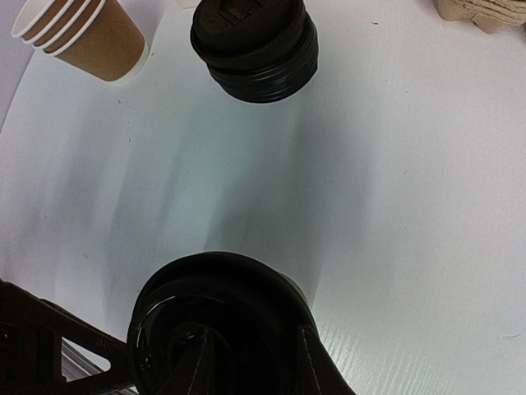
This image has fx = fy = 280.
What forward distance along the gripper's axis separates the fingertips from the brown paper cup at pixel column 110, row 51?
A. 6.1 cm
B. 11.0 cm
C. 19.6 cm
C
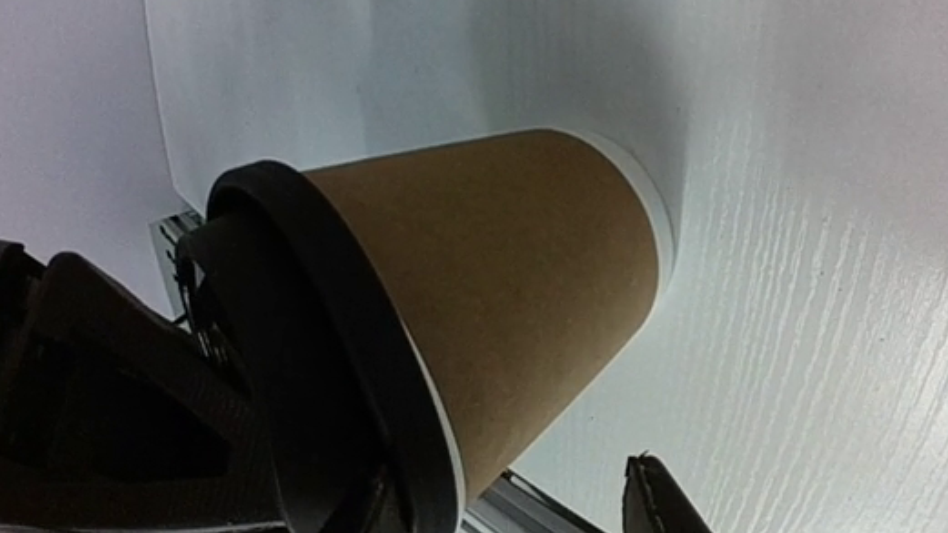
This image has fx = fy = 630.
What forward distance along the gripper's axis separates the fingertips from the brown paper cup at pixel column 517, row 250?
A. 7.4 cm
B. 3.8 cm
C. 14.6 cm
B
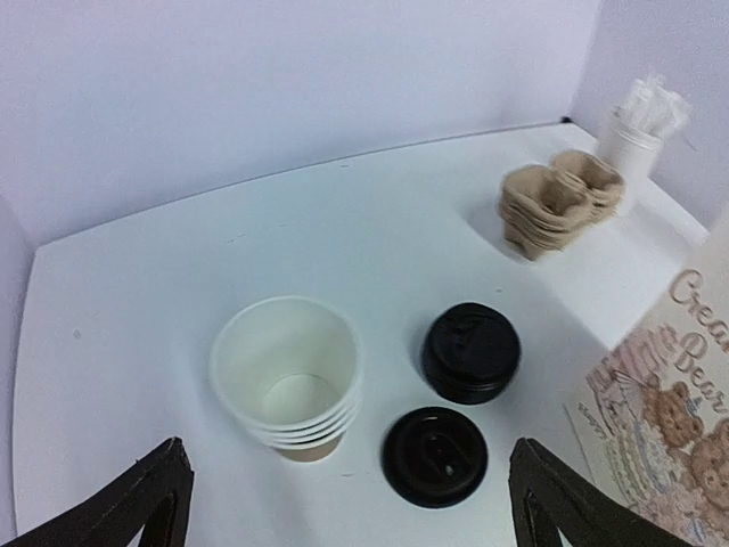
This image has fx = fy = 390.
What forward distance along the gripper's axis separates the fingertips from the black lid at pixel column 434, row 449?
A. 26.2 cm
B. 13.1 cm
B
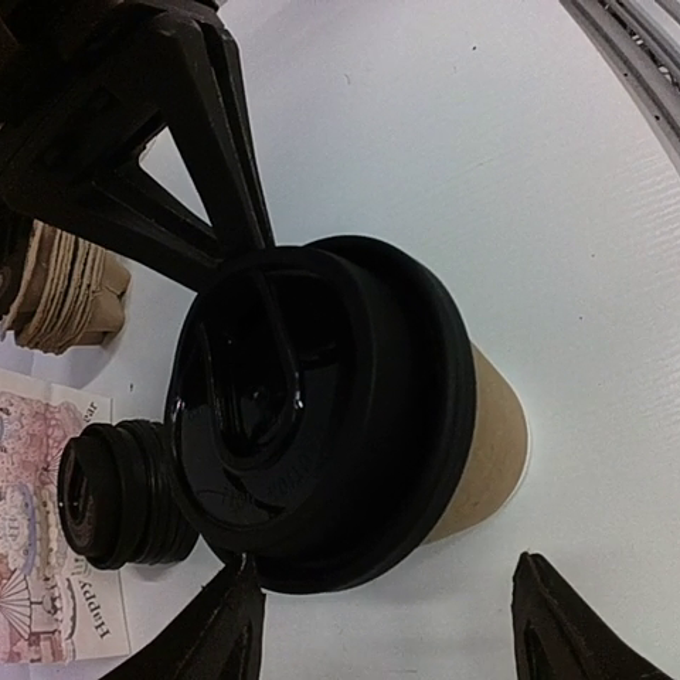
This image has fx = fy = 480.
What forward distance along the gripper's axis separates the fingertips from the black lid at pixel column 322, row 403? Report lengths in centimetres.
1.4 cm
